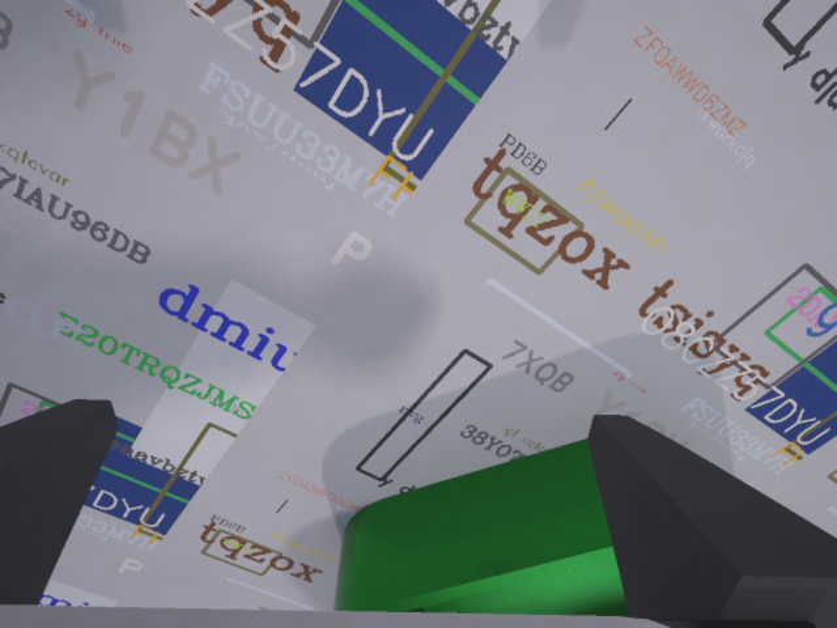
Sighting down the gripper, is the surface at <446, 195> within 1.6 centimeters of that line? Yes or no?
No.

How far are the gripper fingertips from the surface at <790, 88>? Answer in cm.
~15.3 centimeters.

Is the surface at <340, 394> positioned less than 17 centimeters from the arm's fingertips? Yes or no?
Yes.

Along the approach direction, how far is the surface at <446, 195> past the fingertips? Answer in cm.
~7.1 centimeters.

